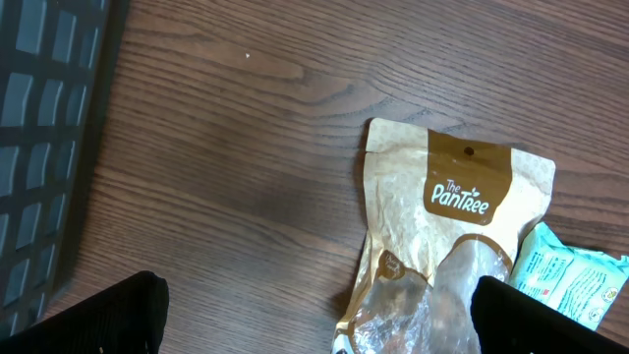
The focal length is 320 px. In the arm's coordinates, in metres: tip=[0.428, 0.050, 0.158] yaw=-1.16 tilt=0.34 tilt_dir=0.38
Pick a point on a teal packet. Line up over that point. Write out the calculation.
Teal packet: at (571, 276)
Spot straight below the gripper: (312, 196)
Offset right in the picture ≈ 0.198 m
Offset up in the picture ≈ -0.054 m
Picture right, in the arm's axes = (cos(yaw), sin(yaw)) = (cos(-1.16), sin(-1.16)) = (0.399, -0.917)
Picture up, in the arm's axes = (-sin(yaw), cos(yaw)) = (0.917, 0.399)
Move = offset right × picture right + offset up × picture up = 0.198 × (0.399, -0.917) + (-0.054) × (0.917, 0.399) = (0.029, -0.203) m
Goal = tip + move = (0.428, 0.050) + (0.029, -0.203) = (0.457, -0.153) m
Length of the move = √(0.029² + (-0.203)²) = 0.205 m
Lined up before moving (within 0.02 m)? 0.205 ≥ 0.02, so no
